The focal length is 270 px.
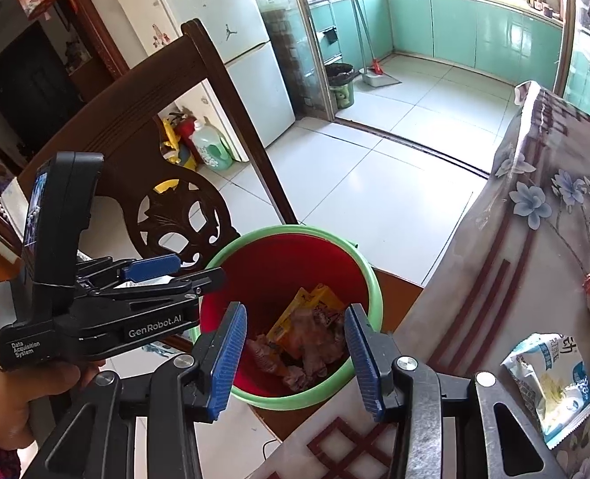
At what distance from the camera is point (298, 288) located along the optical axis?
0.50 meters

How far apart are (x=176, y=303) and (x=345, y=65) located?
1.88 metres

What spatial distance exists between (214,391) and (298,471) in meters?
0.15

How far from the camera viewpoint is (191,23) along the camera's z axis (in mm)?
285

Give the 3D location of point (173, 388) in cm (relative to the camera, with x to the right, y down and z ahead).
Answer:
(-3.4, 4.2, 6.4)

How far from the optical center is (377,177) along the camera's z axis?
4.163 ft

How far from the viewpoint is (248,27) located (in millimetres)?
1095

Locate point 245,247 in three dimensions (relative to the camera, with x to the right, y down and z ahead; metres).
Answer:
(-0.070, 0.012, 0.389)

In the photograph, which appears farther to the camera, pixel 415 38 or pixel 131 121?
pixel 415 38

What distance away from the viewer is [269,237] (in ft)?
1.28

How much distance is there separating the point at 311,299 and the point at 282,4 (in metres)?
1.53

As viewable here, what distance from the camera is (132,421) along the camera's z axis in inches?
2.40

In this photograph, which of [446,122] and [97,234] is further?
[97,234]

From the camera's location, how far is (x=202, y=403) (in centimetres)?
6.4

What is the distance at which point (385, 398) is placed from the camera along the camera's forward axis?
0.07 m

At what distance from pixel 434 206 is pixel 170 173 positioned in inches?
42.57

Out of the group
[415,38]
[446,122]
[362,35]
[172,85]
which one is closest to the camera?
[172,85]

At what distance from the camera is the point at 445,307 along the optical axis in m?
0.20

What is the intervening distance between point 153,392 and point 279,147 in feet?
5.38

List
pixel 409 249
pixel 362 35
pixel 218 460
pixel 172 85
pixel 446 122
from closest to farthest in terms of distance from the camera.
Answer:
pixel 172 85 → pixel 218 460 → pixel 409 249 → pixel 446 122 → pixel 362 35

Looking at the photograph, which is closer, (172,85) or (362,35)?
(172,85)

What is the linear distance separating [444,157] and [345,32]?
3.825 feet

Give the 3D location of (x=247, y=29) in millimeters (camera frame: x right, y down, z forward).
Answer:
(-243, -1081, 1093)
